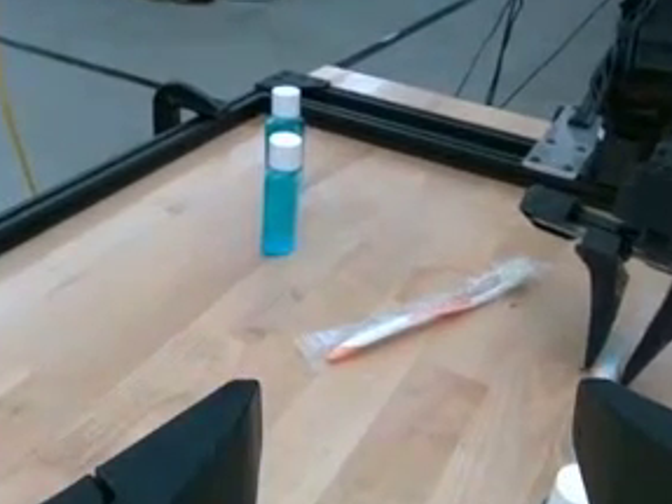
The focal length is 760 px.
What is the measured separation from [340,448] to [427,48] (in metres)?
3.87

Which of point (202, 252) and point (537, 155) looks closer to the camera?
point (202, 252)

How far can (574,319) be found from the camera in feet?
1.75

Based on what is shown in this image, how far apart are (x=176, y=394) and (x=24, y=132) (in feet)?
8.78

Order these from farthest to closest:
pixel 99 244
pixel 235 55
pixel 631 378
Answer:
pixel 235 55 > pixel 99 244 > pixel 631 378

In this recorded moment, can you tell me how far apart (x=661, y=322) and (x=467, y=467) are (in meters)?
0.15

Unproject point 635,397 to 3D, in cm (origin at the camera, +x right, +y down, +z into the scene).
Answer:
(3.8, 1.8, 9.5)

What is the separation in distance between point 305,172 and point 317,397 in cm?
29.9

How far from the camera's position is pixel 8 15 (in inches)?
157.88

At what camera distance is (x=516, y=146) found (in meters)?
0.75

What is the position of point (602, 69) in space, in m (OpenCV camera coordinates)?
(0.236, -0.162, 0.672)

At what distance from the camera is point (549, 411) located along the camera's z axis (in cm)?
44.9

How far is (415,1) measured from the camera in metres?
4.87

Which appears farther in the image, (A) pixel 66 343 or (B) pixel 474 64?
(B) pixel 474 64

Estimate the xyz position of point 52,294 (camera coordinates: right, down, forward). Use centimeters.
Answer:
(-19.1, 2.9, 51.3)

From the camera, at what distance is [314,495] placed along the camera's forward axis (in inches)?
15.11

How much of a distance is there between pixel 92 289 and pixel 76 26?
3803 mm

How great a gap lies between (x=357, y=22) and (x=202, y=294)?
406.8 centimetres

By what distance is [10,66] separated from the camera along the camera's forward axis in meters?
3.39

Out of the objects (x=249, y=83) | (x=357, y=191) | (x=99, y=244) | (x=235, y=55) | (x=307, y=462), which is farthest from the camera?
(x=235, y=55)

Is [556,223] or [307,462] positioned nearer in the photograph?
[307,462]

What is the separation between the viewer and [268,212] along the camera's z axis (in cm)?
56.2

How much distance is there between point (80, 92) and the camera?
3.21 metres
